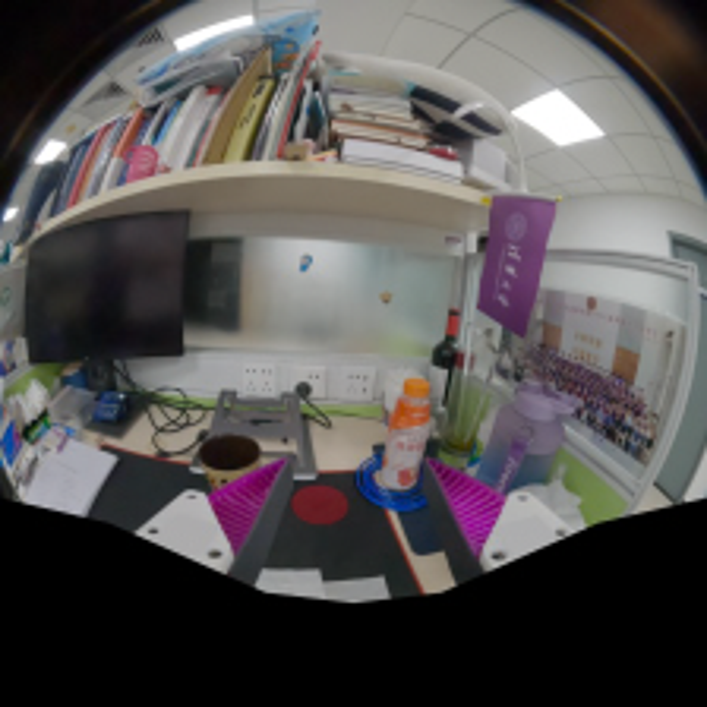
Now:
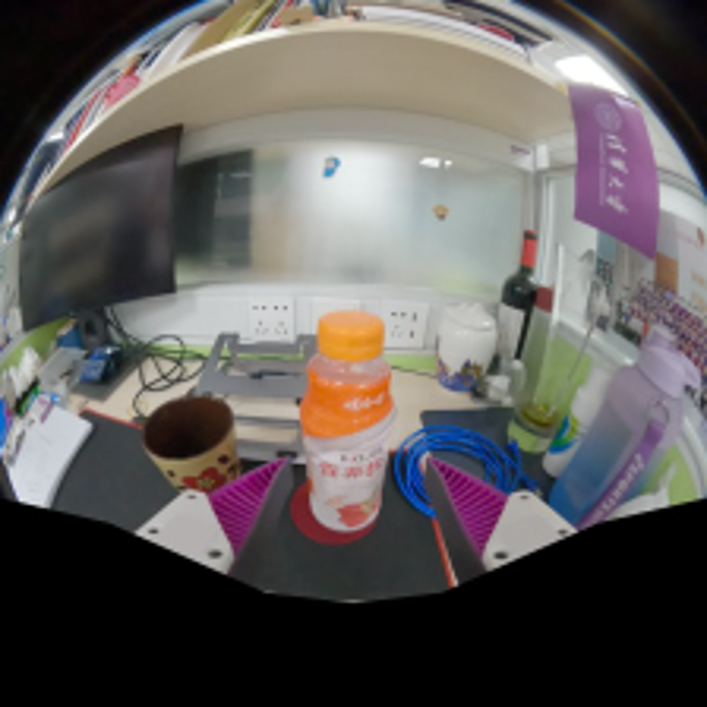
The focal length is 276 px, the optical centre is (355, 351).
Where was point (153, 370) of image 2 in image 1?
[160, 416]
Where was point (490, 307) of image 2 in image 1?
[422, 369]
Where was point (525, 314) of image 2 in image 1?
[448, 372]
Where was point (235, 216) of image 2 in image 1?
[230, 296]
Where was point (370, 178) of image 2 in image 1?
[334, 272]
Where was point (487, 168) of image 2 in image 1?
[425, 258]
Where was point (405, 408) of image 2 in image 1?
[360, 443]
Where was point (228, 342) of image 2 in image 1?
[229, 397]
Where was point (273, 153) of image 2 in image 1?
[259, 243]
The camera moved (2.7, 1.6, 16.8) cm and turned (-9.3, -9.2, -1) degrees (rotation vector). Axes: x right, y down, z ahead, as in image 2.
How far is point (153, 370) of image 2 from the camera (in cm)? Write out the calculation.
In image 1: (160, 416)
Lens distortion: too large to triangulate
Estimated depth ≈ 45.1 cm
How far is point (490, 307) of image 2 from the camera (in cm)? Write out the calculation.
In image 1: (422, 369)
Lens distortion: too large to triangulate
Estimated depth ≈ 46.8 cm
